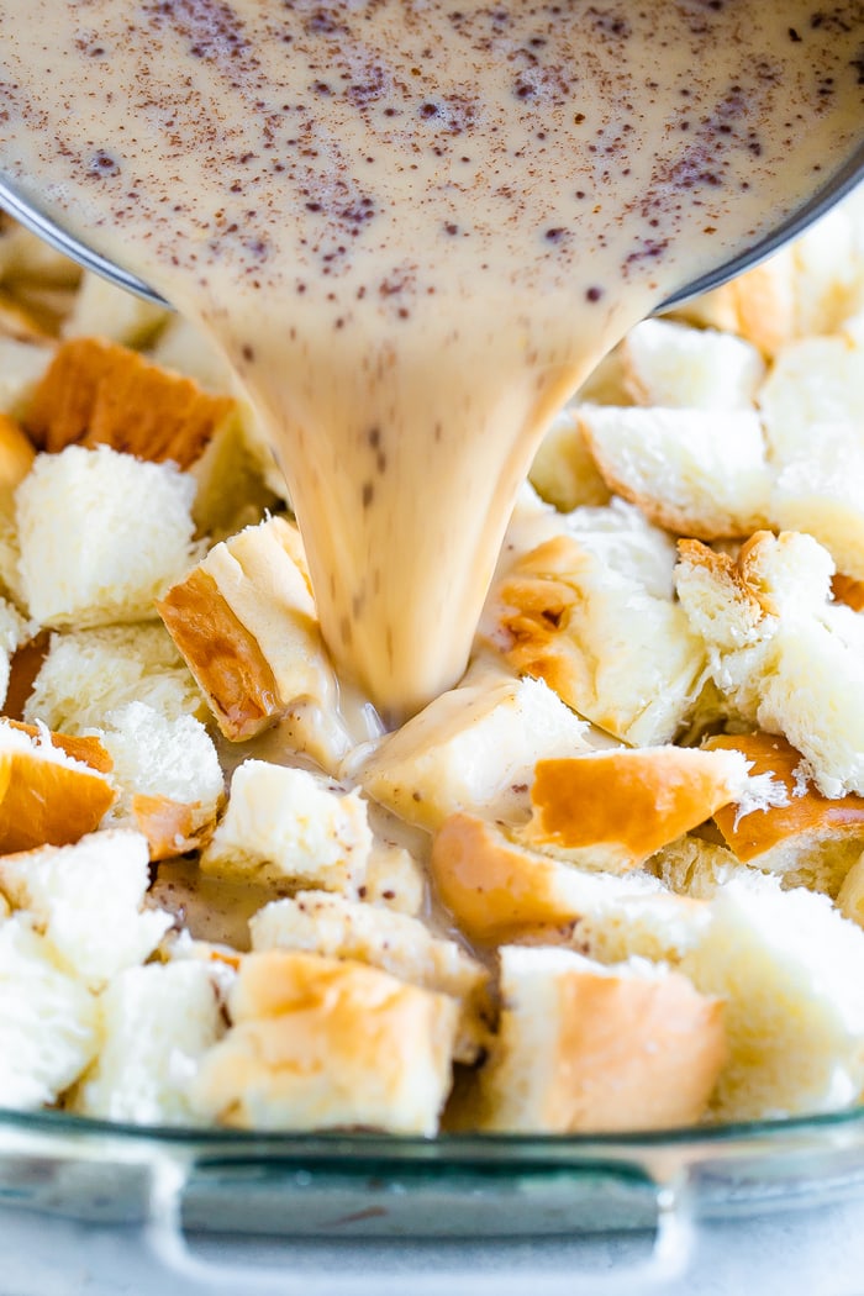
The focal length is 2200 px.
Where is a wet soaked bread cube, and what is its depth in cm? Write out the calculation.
Pixel: (328, 1048)
Endpoints: (214, 1048), (452, 1048)
Size in pixels = 452 - 214 = 238 px
Physical size ~ 3.0 cm
Depth = focal length * physical size / size in pixels = 2200 * 3.0 / 238 = 27.7 cm
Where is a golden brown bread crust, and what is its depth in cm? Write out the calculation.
Pixel: (627, 799)
Endpoints: (533, 814), (738, 783)
Size in pixels = sqrt((738 - 533)**2 + (814 - 783)**2) = 207 px
Physical size ~ 3.0 cm
Depth = focal length * physical size / size in pixels = 2200 * 3.0 / 207 = 31.9 cm
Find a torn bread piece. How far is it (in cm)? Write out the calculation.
Pixel: (554, 897)
Endpoints: (430, 863), (695, 938)
Size in pixels = sqrt((695 - 430)**2 + (938 - 863)**2) = 275 px
Physical size ~ 3.9 cm
Depth = focal length * physical size / size in pixels = 2200 * 3.9 / 275 = 31.2 cm
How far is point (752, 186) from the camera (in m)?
0.327
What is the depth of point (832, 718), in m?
0.341
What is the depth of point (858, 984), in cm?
30.1
